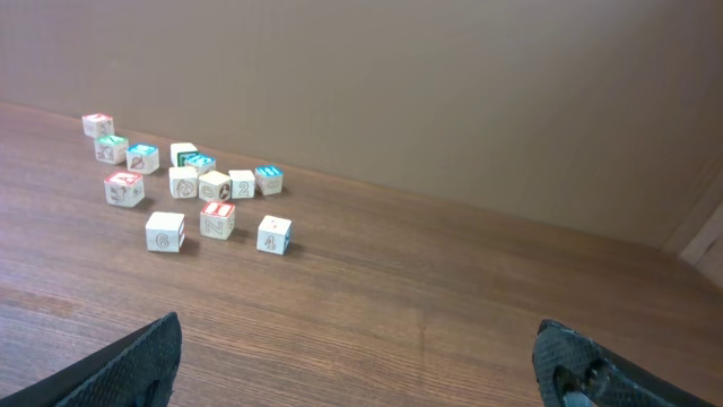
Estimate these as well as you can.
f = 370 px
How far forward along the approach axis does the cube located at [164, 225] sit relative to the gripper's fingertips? about 9.8 in
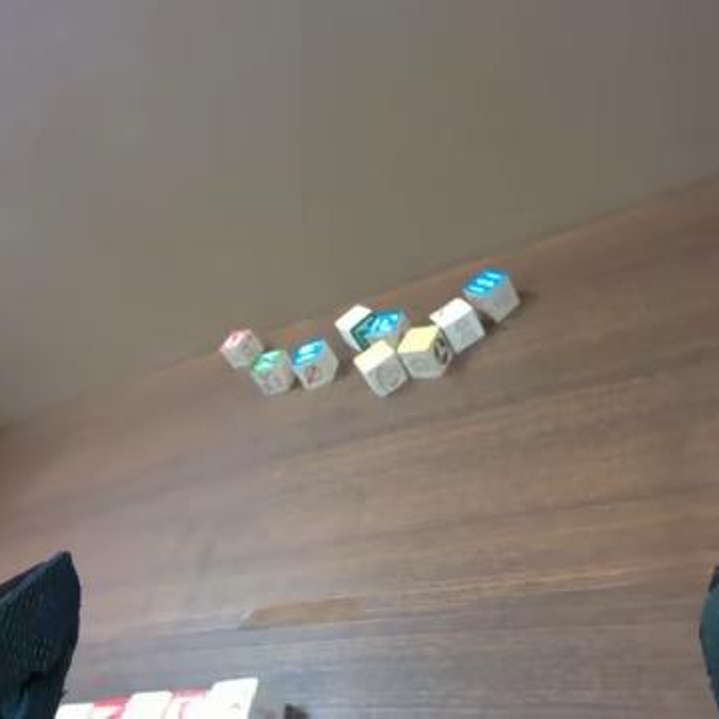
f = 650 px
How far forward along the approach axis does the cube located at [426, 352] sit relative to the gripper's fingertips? about 15.6 in
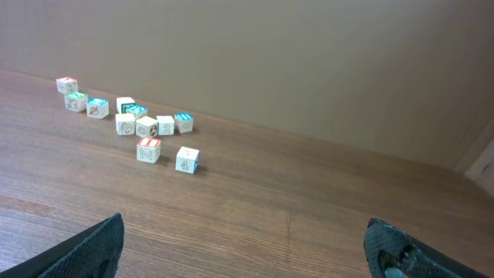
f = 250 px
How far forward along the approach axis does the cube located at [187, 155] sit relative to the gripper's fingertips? about 11.0 in
